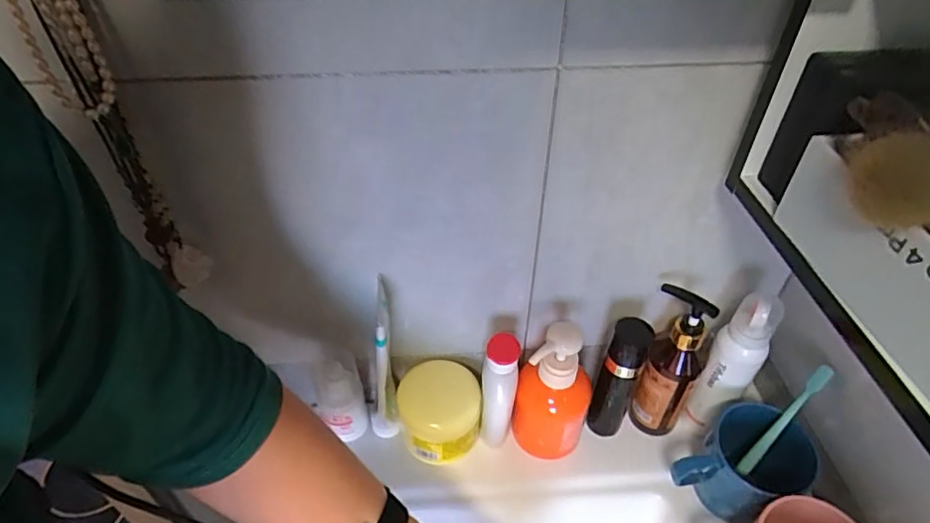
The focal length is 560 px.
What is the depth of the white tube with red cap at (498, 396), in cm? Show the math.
Edge pixels: (505, 331), (491, 448)
Physical span ≈ 11.2 cm
Span in the image = √((505 − 491)² + (448 − 331)²) = 118 px
Depth = focal length × physical span ÷ span in the image = 560 × 11.2 ÷ 118 = 53.2 cm
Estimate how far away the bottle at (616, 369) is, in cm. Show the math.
Edge pixels: (639, 318), (596, 434)
Physical span ≈ 12.3 cm
Span in the image = √((639 − 596)² + (434 − 318)²) = 124 px
Depth = focal length × physical span ÷ span in the image = 560 × 12.3 ÷ 124 = 55.5 cm
